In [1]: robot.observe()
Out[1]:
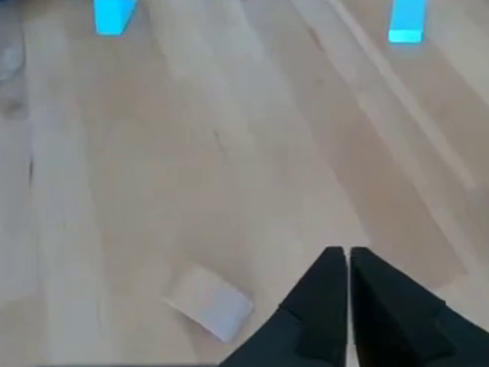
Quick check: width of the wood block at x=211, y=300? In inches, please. about 1.3 in
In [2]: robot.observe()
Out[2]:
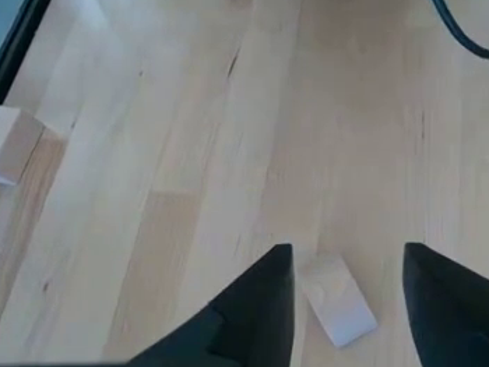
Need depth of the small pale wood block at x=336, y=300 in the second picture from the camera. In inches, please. about 10.9 in
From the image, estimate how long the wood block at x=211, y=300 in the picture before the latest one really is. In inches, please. about 2.2 in
